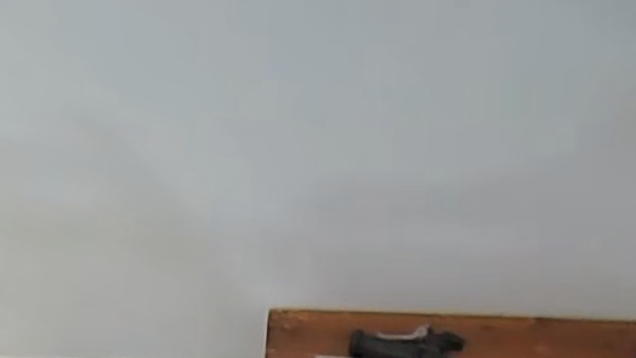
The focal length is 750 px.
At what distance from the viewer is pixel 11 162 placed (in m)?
0.91

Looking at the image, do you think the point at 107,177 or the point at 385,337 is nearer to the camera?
the point at 107,177

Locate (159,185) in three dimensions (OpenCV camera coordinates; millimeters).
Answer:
(-198, 7, 932)

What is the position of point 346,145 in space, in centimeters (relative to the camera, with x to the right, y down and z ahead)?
(3.3, -4.0, 87.5)

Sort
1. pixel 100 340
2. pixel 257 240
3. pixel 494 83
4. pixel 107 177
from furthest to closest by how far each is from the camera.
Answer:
pixel 100 340 → pixel 257 240 → pixel 107 177 → pixel 494 83

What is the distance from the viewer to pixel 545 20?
0.71 meters

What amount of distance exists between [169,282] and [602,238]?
600 millimetres

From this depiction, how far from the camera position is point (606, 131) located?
893 millimetres

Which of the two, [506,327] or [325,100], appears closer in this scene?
[325,100]

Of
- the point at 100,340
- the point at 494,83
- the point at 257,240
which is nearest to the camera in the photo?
the point at 494,83

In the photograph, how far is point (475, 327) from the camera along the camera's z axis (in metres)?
1.08

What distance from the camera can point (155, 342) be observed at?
1.14m

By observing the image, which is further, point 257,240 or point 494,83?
point 257,240

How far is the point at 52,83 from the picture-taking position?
802 millimetres

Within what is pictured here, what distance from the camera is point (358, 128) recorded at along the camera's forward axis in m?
0.85

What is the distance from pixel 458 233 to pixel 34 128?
556 millimetres

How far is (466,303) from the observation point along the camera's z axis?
1.10m

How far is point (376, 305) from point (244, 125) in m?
0.39

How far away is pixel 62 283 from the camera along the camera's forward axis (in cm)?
106.8

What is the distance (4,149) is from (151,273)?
272 mm

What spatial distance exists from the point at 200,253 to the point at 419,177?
0.32 meters

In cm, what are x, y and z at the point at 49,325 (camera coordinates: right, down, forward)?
(-39.8, 21.6, 111.7)

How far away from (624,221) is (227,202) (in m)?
0.53
